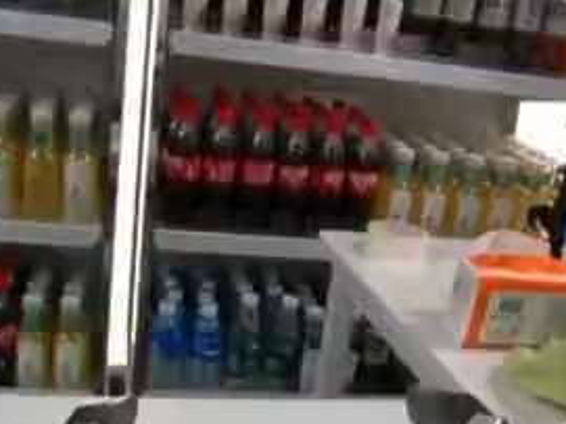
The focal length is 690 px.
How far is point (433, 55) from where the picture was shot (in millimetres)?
1409

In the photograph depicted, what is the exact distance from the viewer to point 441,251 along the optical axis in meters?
1.160

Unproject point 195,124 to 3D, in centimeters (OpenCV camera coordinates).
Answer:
(-16.5, -16.1, 129.9)

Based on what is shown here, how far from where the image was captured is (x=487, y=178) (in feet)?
4.738

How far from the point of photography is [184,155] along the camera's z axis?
4.243 ft

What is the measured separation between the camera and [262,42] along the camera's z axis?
1.275 m

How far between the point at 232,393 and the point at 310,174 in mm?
467

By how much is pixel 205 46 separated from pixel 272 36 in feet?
0.467

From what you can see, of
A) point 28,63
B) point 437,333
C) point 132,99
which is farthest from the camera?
point 28,63

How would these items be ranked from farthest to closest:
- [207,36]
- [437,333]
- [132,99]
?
[207,36] → [132,99] → [437,333]

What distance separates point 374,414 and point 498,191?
0.950 m

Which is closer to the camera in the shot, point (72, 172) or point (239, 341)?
point (72, 172)

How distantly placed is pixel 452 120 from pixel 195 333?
86.5 centimetres

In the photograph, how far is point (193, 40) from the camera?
1225mm

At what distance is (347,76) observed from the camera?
5.403 ft

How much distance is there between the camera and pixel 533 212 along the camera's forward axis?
4.136 feet

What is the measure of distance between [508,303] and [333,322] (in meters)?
0.477

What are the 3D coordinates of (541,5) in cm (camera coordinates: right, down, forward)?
(50.6, -40.2, 139.6)

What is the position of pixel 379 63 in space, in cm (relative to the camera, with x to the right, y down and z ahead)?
(17.9, -27.6, 132.7)

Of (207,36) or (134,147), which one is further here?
(207,36)

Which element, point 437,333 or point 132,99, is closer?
point 437,333

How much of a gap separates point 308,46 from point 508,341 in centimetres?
72.7

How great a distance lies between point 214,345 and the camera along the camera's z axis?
1355 millimetres
